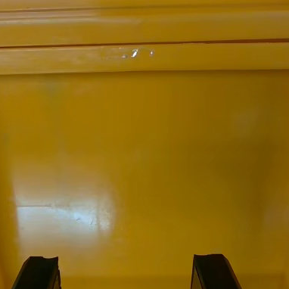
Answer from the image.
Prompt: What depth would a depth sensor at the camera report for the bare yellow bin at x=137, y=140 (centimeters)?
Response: 25.8 centimeters

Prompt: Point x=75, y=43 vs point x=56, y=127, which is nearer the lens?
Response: point x=75, y=43

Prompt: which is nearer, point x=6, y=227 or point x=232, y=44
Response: point x=232, y=44

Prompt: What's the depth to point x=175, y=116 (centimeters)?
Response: 25.0 centimeters

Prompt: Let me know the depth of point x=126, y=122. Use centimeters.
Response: 25.1 centimeters

